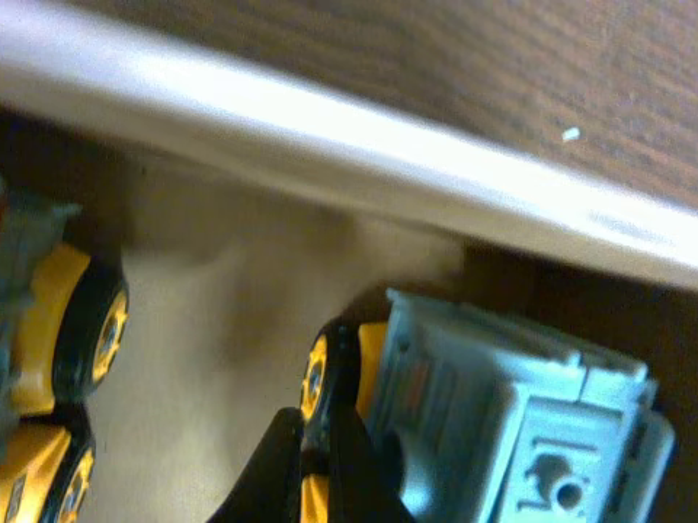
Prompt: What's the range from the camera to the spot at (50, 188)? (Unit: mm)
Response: It's 119 mm away.

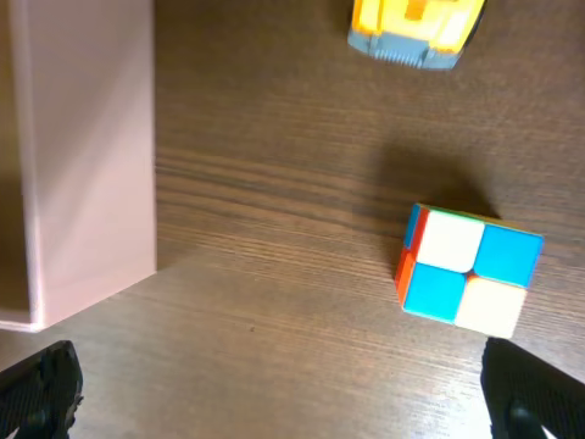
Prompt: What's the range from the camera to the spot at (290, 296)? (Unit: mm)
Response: It's 254 mm away.

